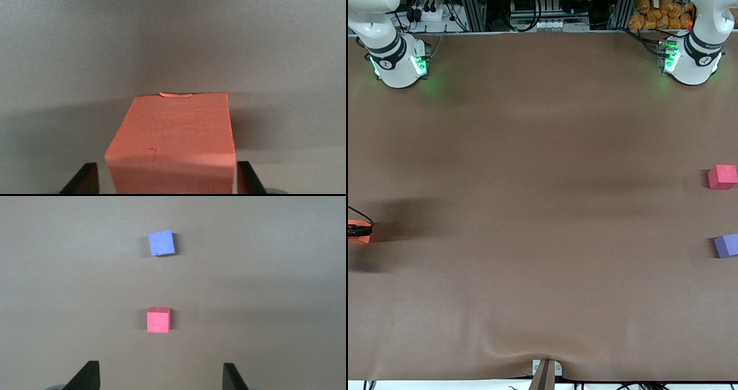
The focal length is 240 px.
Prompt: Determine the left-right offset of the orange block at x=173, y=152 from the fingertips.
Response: It's 0.5 cm to the right.

